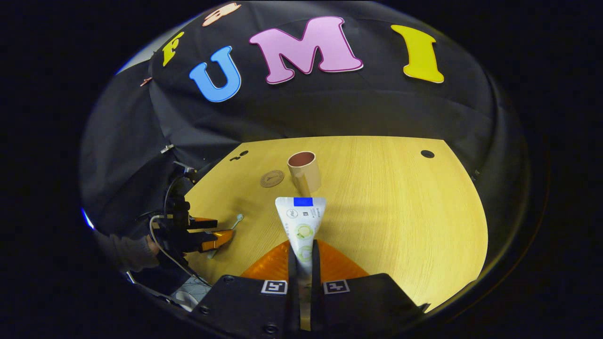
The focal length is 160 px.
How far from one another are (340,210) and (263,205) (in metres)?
0.215

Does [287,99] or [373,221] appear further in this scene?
[287,99]

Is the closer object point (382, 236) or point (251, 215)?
point (382, 236)

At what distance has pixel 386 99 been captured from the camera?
420 millimetres

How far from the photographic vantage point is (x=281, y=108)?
1.894ft

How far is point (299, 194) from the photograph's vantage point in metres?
0.419

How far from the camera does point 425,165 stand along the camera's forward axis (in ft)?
1.205

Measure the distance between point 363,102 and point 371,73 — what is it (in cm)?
13.4

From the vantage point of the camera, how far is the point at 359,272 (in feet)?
0.249

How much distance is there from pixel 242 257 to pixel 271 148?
0.578 meters

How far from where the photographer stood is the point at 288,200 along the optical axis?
0.457ft

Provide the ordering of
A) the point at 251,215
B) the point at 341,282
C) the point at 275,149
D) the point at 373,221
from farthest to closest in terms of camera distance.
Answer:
the point at 275,149, the point at 251,215, the point at 373,221, the point at 341,282

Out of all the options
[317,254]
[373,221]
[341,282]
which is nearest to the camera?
[341,282]

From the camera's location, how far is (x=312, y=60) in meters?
0.368

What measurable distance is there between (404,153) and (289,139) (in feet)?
1.791

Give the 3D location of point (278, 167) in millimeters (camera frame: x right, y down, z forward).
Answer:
(-90, -25, 567)

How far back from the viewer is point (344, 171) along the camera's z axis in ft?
1.491

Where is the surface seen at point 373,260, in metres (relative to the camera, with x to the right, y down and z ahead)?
(0.133, 0.185, 0.216)

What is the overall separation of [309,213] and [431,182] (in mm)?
397

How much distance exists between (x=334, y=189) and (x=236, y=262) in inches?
13.10

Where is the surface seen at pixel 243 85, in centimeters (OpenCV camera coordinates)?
(-24.5, -41.8, 49.6)

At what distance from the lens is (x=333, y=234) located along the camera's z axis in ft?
0.955

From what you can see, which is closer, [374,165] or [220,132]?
[374,165]
